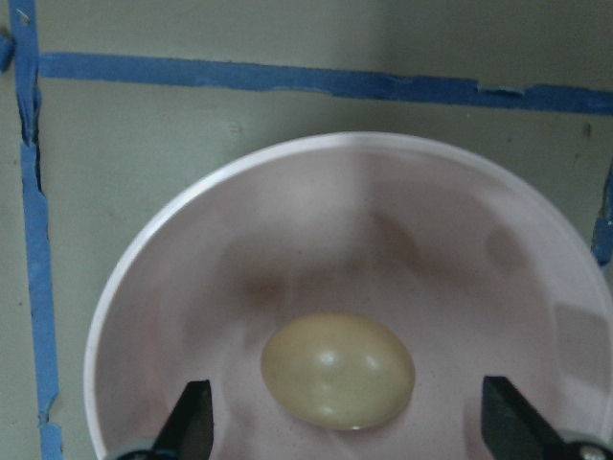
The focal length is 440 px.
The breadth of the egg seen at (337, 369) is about 5.6 centimetres.
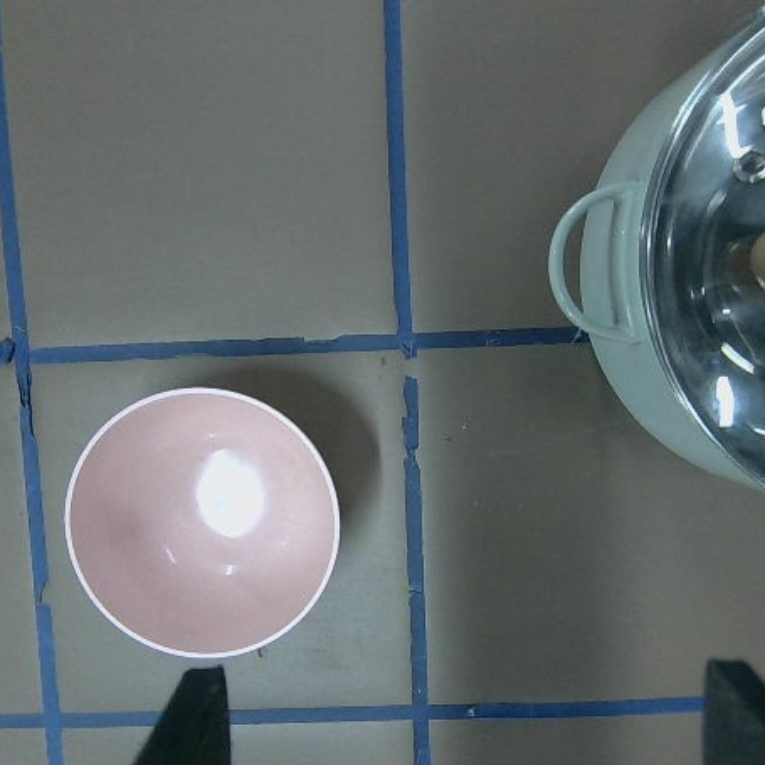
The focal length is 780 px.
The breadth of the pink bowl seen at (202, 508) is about 14.6 centimetres.
